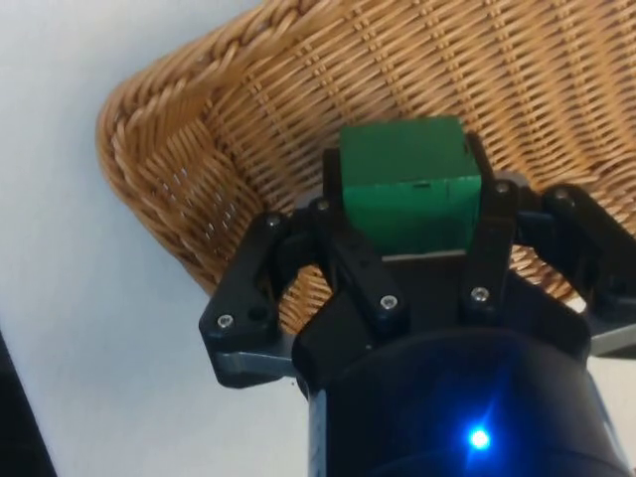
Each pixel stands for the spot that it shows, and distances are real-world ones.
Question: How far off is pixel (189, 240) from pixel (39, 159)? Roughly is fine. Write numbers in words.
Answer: one hundred seven millimetres

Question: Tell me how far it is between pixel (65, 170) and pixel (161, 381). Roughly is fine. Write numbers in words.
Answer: one hundred fifty-seven millimetres

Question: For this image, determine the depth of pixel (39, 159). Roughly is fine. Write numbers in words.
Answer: three hundred nine millimetres

